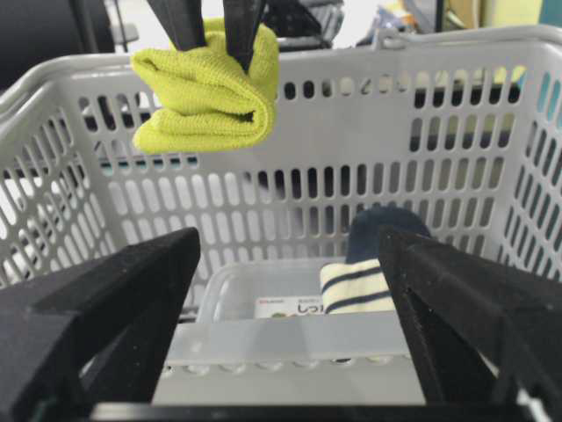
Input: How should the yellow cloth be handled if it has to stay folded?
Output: Grip it firmly through all its layers and lower it gently so that it doesn't come open.
Input: Does the spot at (559, 297) or the spot at (515, 134) sit farther from the camera?
Output: The spot at (515, 134) is the farther one.
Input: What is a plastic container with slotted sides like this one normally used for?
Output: It is normally used for holding and carrying things such as laundry or household items.
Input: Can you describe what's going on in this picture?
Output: A dark gripper is holding a folded yellow cloth above a light grey plastic basket with slotted sides. Inside the basket are a dark blue item, something with cream and dark stripes, and a white packet with Japanese writing. Two large dark gripper fingers show in the foreground, and the background is cluttered.
